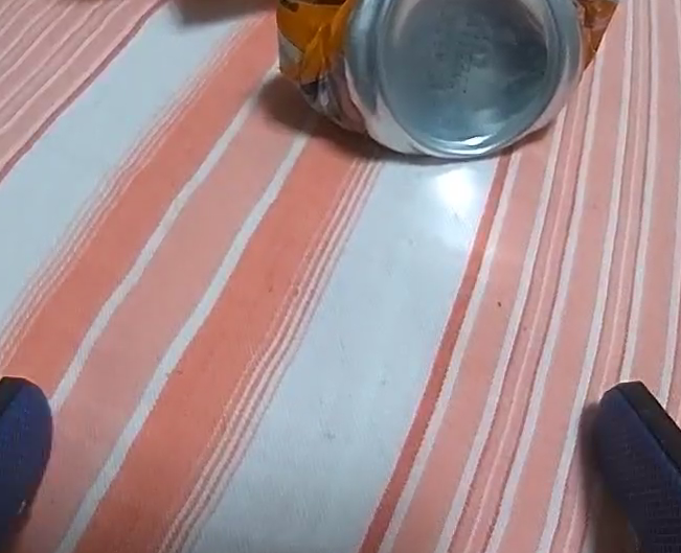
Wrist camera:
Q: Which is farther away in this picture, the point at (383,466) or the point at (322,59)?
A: point at (322,59)
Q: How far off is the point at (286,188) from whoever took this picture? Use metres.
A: 0.145
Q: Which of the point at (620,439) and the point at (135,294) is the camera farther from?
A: point at (135,294)
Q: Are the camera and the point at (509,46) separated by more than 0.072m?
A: yep
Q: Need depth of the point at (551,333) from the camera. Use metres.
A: 0.124
